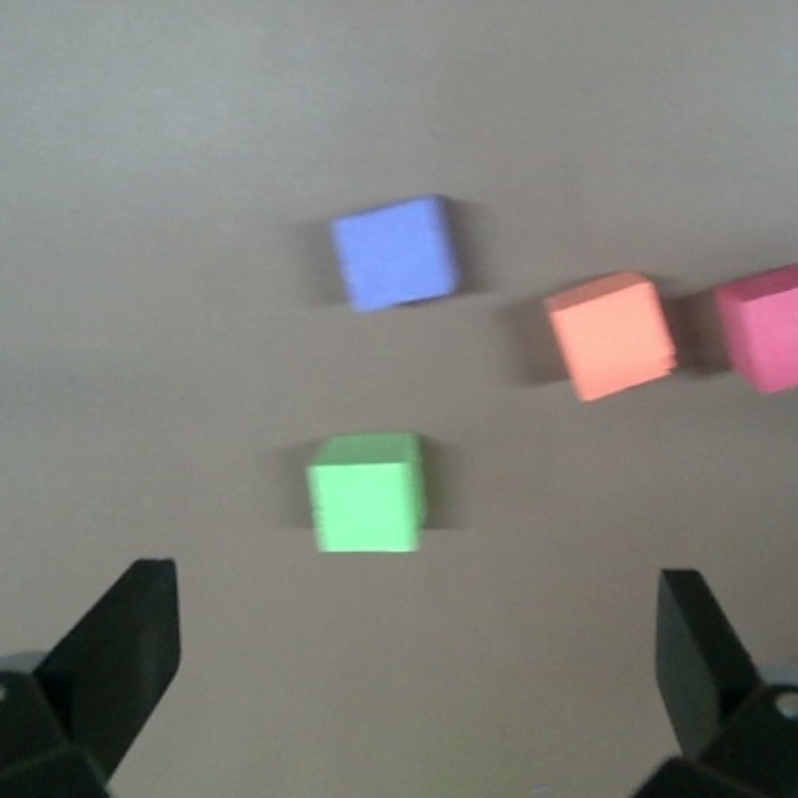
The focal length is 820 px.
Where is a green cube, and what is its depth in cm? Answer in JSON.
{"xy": [363, 493], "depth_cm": 51.8}
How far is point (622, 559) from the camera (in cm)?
58.3
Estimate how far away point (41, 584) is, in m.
0.59
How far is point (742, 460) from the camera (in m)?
0.57
